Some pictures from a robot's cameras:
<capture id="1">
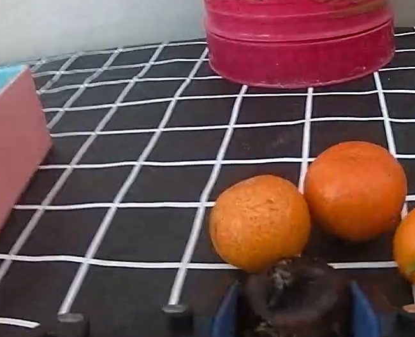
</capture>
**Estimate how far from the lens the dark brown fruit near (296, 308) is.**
13 cm

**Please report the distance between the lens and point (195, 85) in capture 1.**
35 cm

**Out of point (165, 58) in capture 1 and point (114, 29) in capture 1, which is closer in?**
Point (165, 58) in capture 1

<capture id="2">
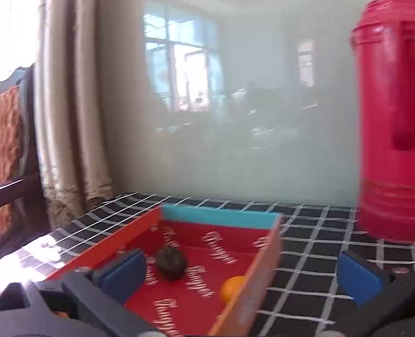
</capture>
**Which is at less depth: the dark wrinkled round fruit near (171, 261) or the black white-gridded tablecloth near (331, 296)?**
The black white-gridded tablecloth

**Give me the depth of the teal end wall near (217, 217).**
38 cm

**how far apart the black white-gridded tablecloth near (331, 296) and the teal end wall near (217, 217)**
17 cm

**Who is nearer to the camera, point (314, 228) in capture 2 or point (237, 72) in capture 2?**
Point (314, 228) in capture 2

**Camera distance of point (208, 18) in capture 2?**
56 cm

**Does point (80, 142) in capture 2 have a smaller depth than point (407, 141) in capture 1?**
No

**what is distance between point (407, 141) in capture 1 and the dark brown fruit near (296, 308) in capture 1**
15 cm

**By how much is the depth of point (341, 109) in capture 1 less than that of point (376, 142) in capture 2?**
6 cm

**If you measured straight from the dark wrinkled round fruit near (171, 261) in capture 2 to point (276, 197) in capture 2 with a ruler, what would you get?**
29 cm

